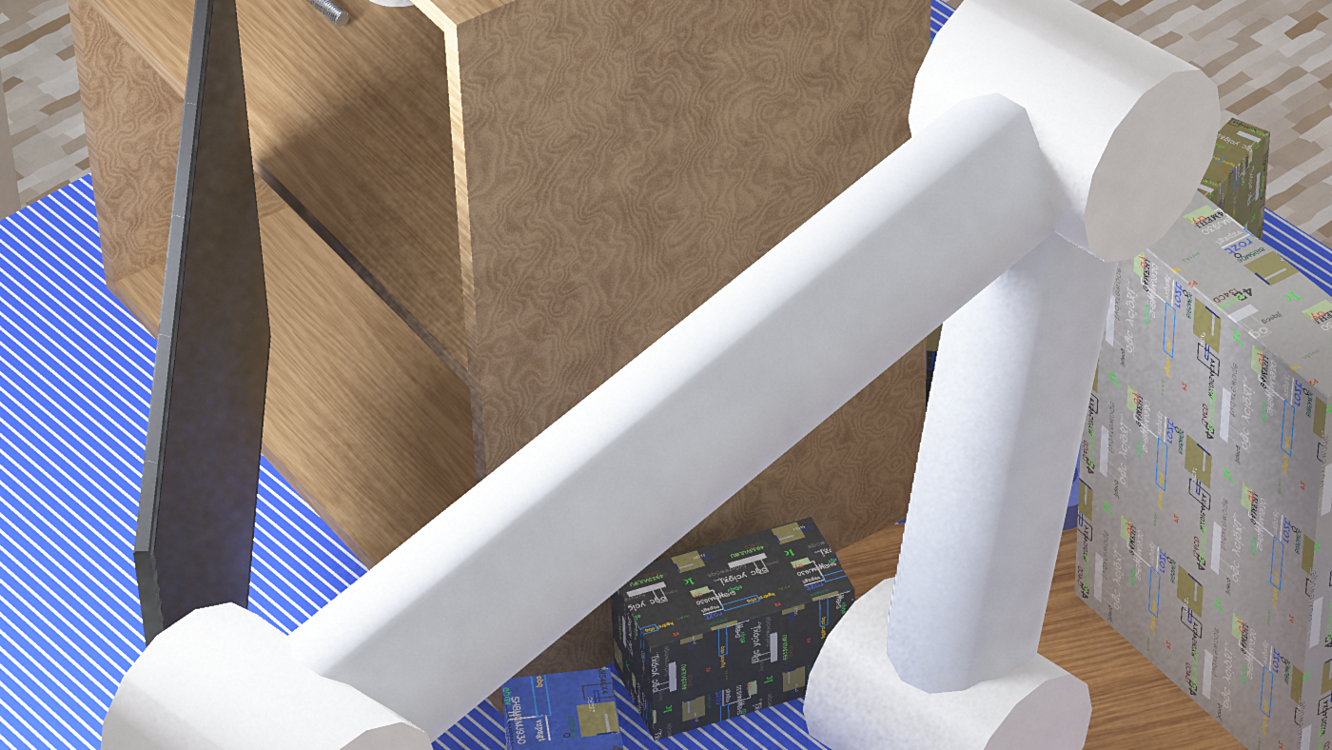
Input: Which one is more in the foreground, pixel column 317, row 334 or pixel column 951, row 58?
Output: pixel column 951, row 58
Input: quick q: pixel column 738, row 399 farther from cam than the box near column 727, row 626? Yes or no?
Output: no
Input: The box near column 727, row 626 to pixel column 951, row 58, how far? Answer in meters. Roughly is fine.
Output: 0.5
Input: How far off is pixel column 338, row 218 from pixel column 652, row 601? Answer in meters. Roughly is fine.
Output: 0.3
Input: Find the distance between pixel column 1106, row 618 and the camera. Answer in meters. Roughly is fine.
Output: 2.8
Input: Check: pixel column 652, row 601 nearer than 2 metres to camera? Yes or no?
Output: no
